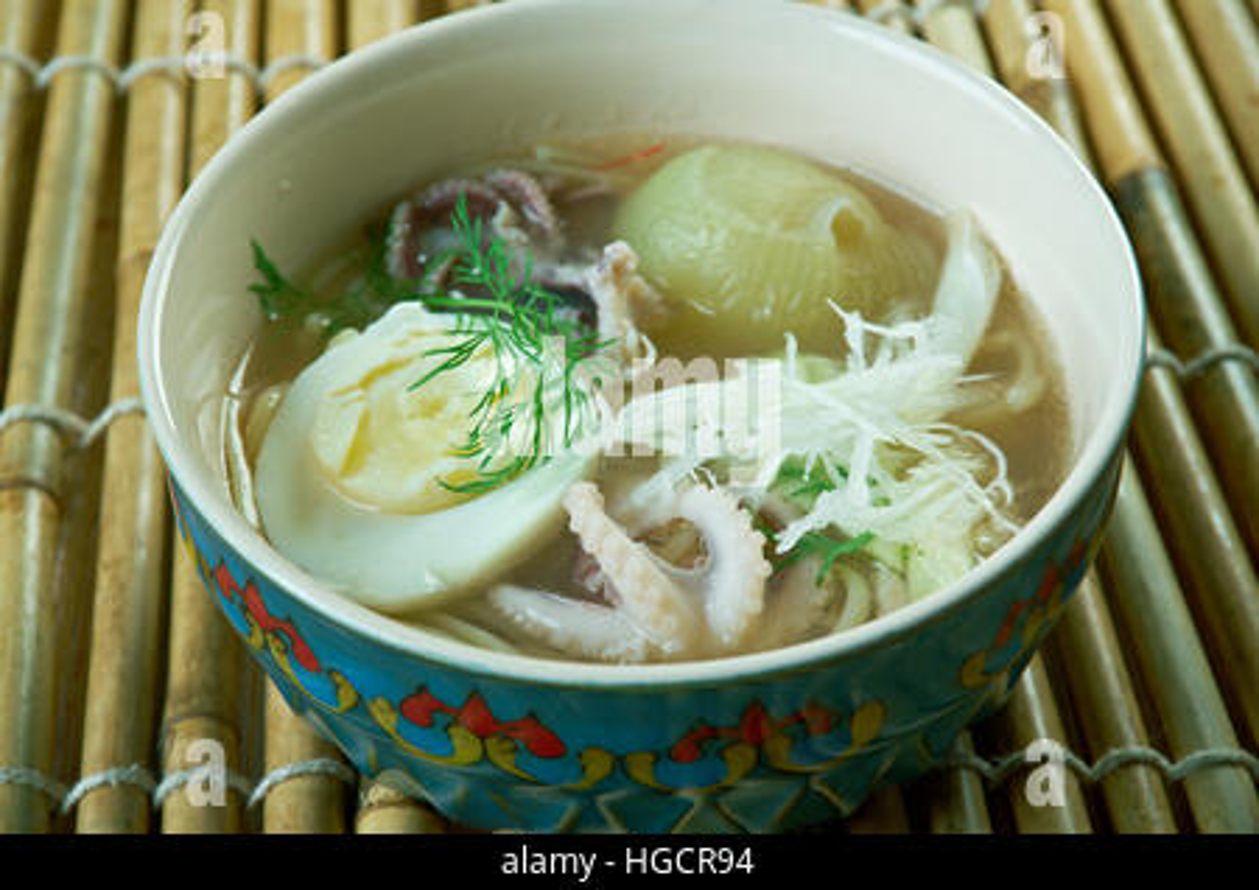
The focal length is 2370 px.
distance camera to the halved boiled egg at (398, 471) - 332 mm
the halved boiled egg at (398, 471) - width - 40 mm
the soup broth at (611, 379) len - 120 mm
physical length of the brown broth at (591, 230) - 118 mm
